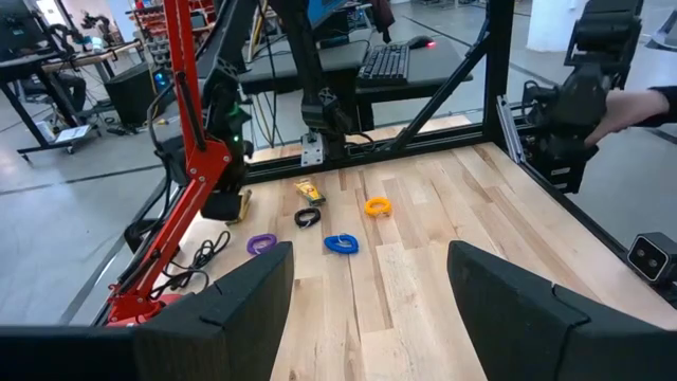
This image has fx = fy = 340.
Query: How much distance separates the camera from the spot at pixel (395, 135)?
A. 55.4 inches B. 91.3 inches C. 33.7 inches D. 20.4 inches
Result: C
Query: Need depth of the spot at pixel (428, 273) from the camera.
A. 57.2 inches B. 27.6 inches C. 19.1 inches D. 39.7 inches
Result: C
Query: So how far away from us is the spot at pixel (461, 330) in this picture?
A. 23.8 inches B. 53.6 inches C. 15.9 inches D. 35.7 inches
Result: C
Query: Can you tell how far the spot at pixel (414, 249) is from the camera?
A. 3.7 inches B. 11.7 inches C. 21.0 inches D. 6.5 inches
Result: C
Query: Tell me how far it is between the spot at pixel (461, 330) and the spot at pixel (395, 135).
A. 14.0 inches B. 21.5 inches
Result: B
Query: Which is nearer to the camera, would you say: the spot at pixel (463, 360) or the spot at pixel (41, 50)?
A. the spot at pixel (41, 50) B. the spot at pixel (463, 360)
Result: B
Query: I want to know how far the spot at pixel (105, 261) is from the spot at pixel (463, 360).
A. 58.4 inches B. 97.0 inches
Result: B
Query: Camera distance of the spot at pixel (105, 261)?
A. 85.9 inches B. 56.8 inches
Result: A
